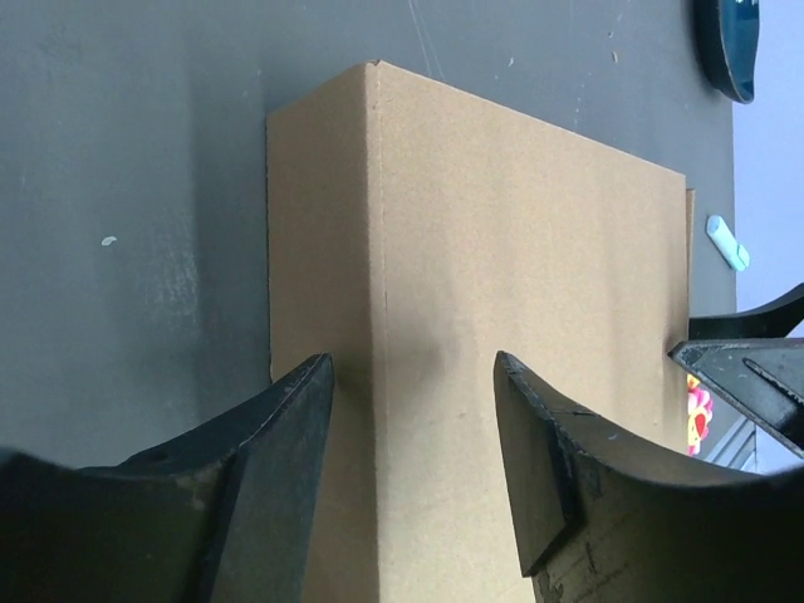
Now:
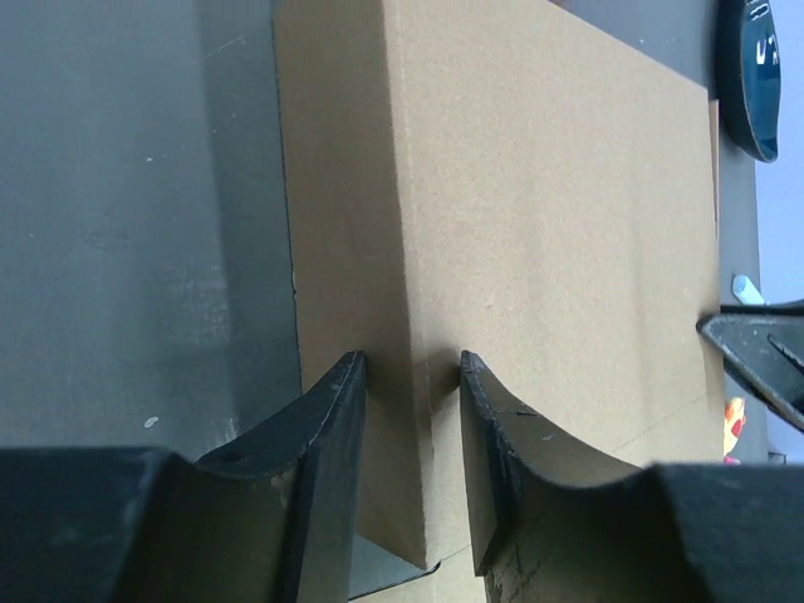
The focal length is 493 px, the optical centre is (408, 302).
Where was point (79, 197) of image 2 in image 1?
out of view
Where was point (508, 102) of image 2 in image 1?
out of view
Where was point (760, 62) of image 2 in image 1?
[739, 2]
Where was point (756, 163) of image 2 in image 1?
[734, 105]
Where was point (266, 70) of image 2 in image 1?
out of view
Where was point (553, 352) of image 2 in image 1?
[511, 202]
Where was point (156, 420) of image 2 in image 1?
[114, 239]
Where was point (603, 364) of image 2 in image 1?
[563, 231]
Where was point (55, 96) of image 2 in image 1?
out of view
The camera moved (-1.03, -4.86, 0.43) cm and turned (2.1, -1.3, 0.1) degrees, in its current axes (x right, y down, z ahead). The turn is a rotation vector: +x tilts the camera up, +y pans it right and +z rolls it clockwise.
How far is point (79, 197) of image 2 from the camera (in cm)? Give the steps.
In image 1: out of view, so can't triangulate
Depth ≈ 13.3 cm
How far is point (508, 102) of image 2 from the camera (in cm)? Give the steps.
In image 1: out of view, so can't triangulate
Depth ≈ 16.2 cm
